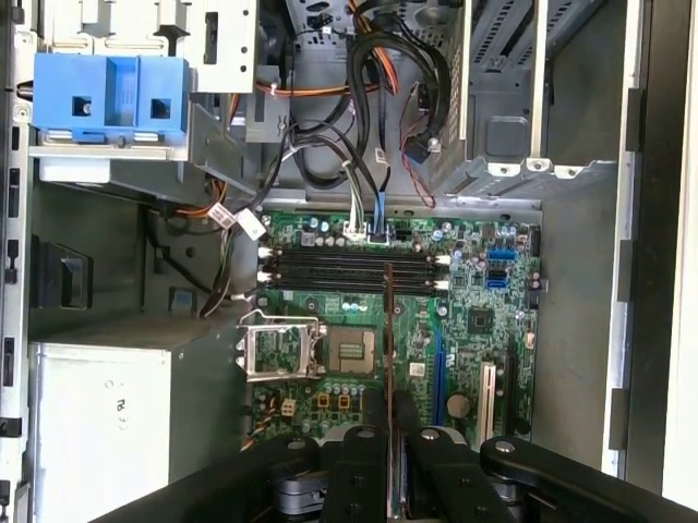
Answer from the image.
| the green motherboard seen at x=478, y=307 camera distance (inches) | 14 |
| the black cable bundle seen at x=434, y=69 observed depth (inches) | 11 |
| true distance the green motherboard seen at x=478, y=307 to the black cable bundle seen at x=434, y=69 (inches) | 8 |
